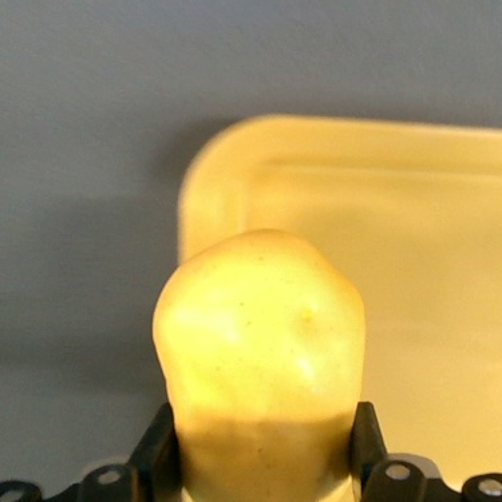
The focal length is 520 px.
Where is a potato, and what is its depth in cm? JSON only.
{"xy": [260, 324], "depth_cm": 12.3}
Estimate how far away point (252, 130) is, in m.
0.190
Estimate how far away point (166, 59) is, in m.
0.197
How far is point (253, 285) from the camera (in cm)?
12.6
